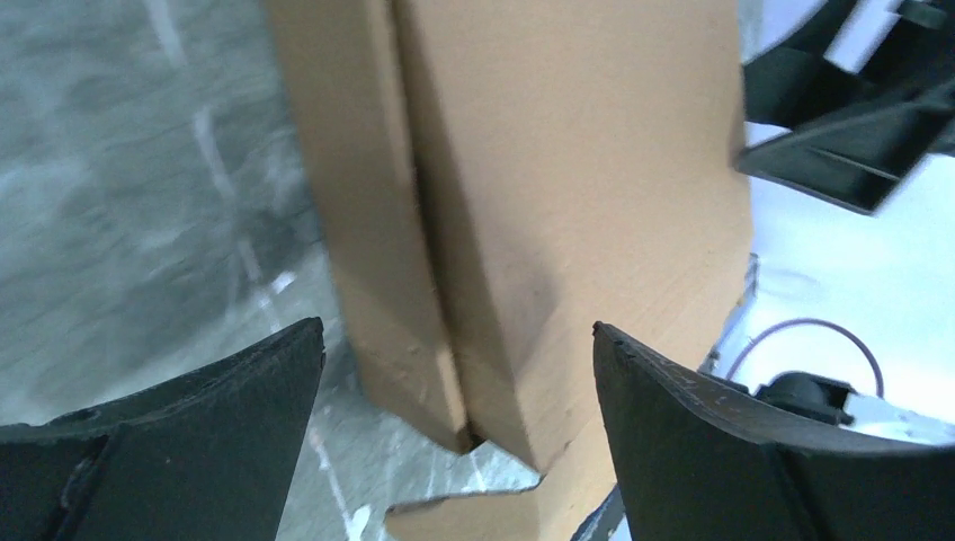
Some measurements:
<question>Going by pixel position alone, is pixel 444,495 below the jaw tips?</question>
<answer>yes</answer>
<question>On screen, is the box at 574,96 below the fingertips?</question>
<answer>no</answer>
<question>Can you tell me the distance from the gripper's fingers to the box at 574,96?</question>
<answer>~3.5 inches</answer>
